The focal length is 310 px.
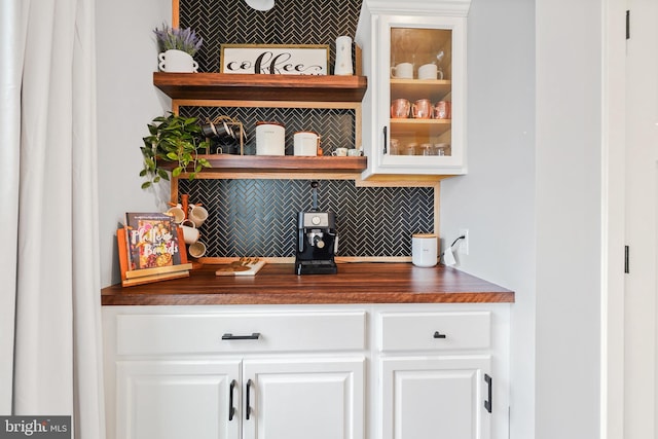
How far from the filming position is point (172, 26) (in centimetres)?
169

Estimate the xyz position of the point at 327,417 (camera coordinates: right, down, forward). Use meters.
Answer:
(-0.01, 0.72, 1.11)

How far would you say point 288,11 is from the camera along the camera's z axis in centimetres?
174

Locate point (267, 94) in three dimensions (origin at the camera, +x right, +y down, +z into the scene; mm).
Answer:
(-325, -666, 1629)

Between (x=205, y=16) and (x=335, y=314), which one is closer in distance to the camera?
(x=335, y=314)

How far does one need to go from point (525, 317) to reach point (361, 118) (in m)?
1.24

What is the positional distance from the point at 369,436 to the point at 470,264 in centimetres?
82

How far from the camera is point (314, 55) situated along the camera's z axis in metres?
1.70

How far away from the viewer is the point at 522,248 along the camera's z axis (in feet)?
3.43

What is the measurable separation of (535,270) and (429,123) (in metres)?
0.79

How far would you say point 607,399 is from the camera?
939mm

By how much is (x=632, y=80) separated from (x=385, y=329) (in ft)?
3.59

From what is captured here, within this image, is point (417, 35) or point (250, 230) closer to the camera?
point (417, 35)

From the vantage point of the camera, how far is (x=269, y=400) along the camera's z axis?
43.3 inches

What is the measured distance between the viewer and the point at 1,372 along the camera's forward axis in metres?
0.75

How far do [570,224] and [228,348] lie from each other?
122 cm

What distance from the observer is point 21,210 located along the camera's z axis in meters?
0.79

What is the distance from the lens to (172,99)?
1676 millimetres

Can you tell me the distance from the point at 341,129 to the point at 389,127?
16.3 inches

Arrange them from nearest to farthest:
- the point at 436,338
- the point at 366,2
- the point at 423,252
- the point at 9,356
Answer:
1. the point at 9,356
2. the point at 436,338
3. the point at 366,2
4. the point at 423,252

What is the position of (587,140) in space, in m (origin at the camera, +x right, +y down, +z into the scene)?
(0.81, -0.25, 0.96)

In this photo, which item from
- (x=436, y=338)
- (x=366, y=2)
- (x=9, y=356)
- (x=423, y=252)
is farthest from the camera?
(x=423, y=252)

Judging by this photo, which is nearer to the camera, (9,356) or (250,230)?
(9,356)
